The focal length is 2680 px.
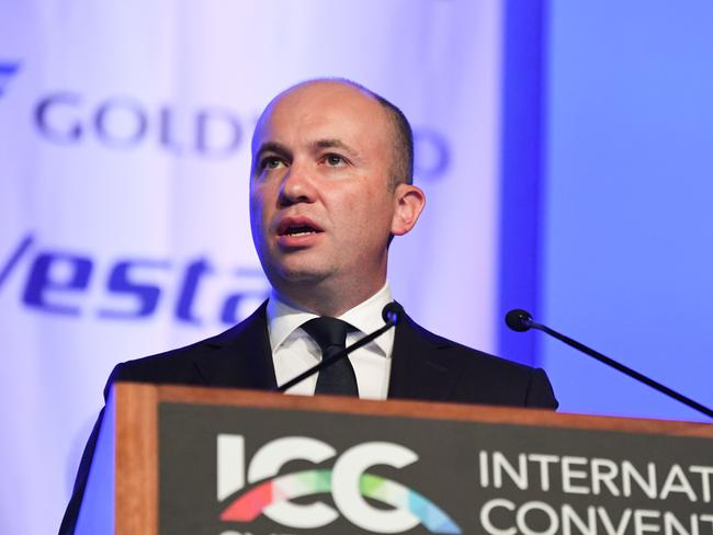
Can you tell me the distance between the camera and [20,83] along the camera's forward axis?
5.57m

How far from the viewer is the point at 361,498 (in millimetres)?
2547

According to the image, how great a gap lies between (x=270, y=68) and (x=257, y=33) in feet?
0.37

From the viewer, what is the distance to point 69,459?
17.2 ft

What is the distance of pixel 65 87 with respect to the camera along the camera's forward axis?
5617mm

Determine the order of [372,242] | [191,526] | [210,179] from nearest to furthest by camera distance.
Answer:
1. [191,526]
2. [372,242]
3. [210,179]

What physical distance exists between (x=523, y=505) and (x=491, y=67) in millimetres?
3756

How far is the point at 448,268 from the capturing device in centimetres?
603

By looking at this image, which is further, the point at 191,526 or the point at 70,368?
the point at 70,368

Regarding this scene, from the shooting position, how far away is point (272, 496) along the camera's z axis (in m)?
2.51

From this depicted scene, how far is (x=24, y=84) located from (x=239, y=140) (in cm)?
49

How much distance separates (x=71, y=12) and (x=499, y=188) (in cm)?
110

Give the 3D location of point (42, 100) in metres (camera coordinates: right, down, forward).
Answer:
(-0.65, -0.35, 5.57)

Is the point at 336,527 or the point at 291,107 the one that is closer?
the point at 336,527

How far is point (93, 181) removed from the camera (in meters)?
5.63

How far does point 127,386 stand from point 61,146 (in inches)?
125

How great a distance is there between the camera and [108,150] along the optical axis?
18.6 ft

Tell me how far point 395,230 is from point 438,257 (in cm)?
119

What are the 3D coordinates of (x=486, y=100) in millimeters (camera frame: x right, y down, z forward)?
(303, -390, 6262)

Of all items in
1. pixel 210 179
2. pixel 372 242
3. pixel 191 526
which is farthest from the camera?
pixel 210 179

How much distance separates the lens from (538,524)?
2.63 m

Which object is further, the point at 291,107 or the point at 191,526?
the point at 291,107

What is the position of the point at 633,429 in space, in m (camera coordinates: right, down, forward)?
(0.29, 0.17, 2.79)
